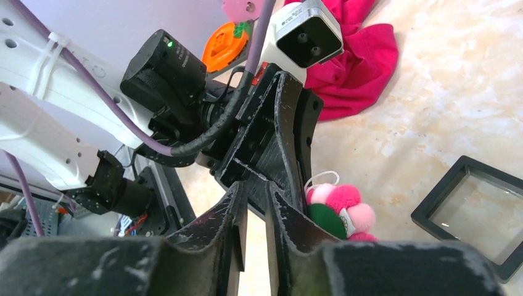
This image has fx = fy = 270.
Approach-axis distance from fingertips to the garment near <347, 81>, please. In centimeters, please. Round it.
~20 centimeters

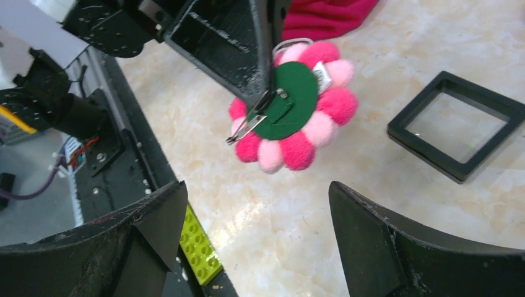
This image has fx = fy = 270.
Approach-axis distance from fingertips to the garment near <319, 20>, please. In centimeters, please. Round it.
~24 centimeters

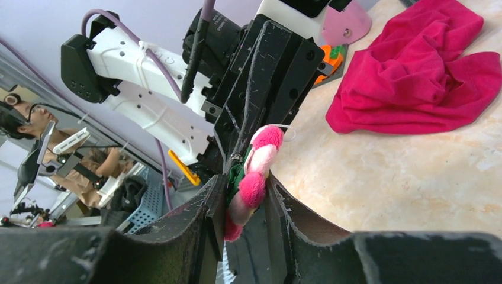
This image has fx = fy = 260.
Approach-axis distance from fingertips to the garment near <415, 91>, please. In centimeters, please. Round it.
~20 centimeters

